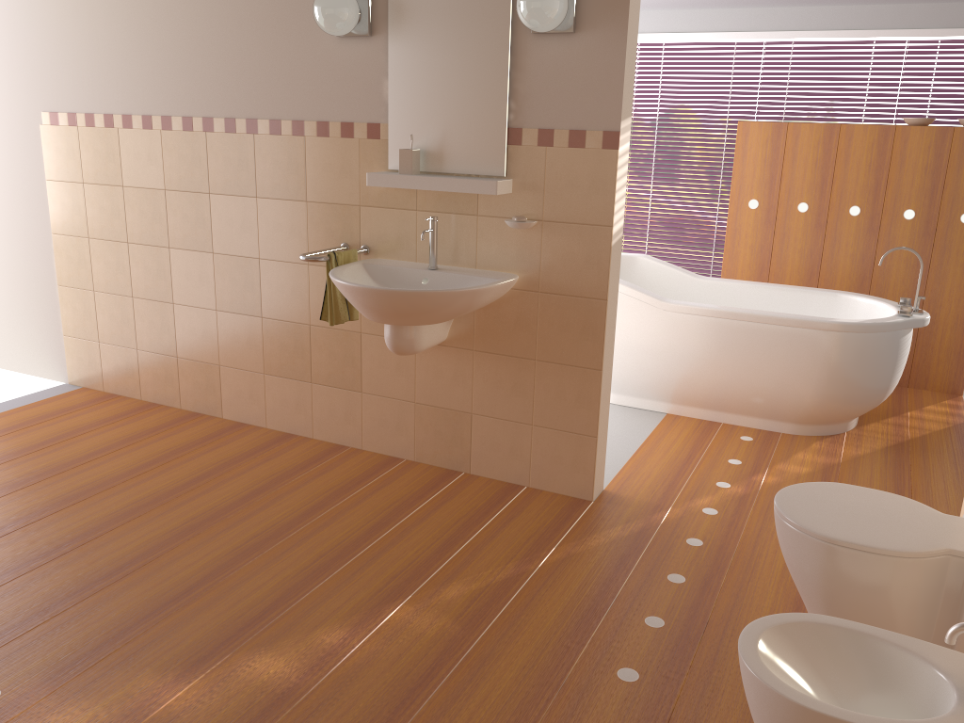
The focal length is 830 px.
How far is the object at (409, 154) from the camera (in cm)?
317.0
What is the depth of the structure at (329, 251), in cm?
332.1
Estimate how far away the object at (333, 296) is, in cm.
332.9
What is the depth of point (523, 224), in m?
3.061
